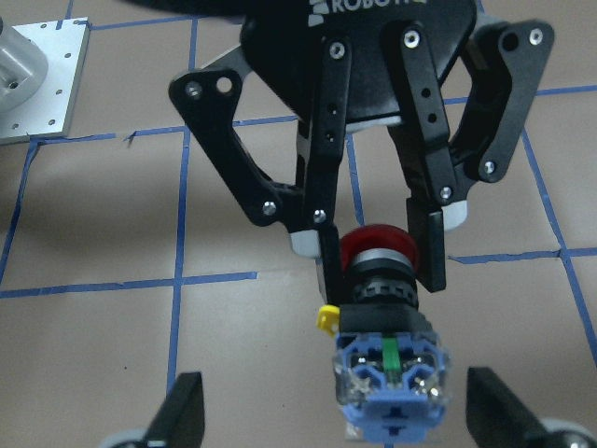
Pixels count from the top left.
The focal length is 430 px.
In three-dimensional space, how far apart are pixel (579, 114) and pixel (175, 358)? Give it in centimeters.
I'd say 63.0 cm.
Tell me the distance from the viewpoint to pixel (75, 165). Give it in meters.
I'd estimate 0.647 m.
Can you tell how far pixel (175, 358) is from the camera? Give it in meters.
Its depth is about 0.513 m.
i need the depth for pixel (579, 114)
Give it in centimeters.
The camera is 60.5 cm from pixel (579, 114).
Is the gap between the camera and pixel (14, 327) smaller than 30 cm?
no
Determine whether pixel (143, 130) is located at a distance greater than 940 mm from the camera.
no
